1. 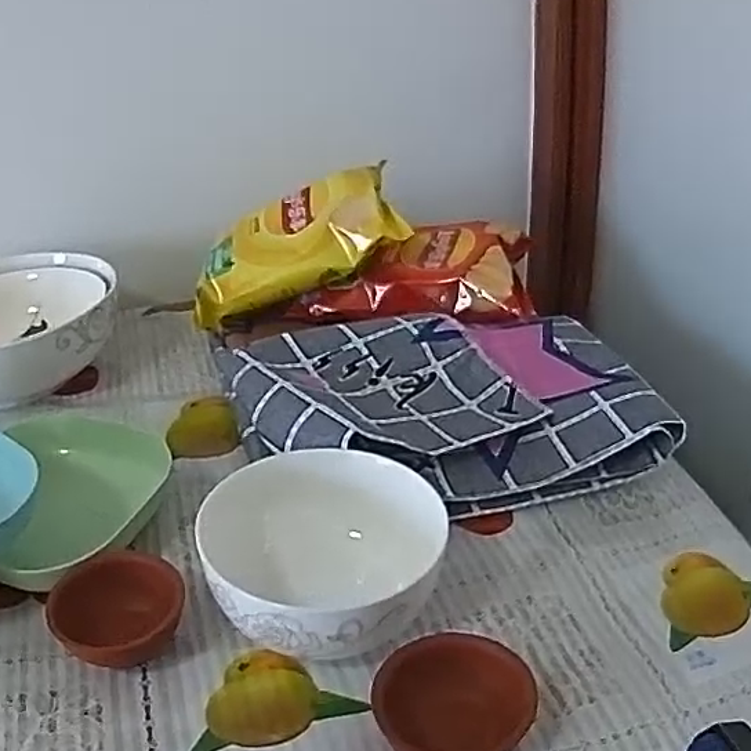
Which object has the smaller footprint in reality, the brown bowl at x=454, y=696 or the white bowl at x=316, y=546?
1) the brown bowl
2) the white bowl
1

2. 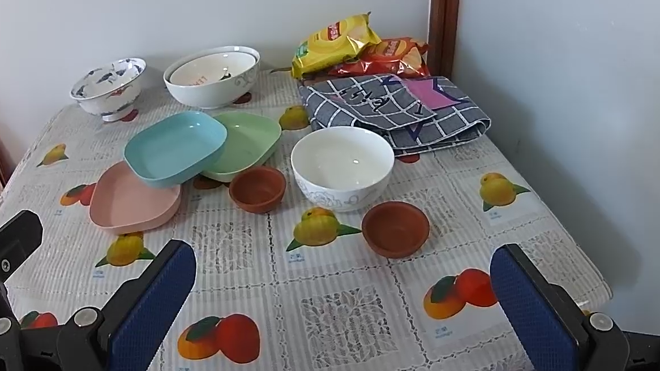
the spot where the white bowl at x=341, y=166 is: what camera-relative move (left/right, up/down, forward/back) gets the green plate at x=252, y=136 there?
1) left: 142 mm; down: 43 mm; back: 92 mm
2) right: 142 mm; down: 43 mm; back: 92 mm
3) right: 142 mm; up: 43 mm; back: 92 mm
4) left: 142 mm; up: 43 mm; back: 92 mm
2

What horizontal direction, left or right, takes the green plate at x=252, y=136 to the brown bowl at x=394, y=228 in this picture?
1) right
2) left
1

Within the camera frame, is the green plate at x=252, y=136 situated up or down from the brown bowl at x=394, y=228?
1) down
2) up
2

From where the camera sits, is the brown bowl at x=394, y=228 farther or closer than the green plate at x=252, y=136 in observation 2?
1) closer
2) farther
1

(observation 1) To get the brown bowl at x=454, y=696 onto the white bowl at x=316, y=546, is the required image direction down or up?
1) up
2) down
1

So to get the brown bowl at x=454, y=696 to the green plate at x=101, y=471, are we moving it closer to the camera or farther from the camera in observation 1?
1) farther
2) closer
1

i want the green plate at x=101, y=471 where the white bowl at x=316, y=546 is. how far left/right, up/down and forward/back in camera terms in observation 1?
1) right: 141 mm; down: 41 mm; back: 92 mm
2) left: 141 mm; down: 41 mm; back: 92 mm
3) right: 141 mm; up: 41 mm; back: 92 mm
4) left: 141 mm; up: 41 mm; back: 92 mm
1

